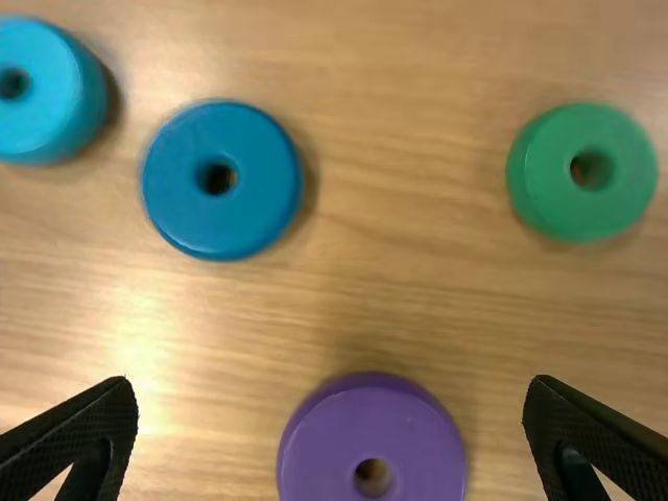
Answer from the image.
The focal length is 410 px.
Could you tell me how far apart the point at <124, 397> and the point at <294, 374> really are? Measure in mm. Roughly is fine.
96
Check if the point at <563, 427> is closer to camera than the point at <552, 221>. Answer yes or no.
yes
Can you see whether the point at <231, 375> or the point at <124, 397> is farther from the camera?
point at <231, 375>
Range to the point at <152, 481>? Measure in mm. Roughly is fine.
179
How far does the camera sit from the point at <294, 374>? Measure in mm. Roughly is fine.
180
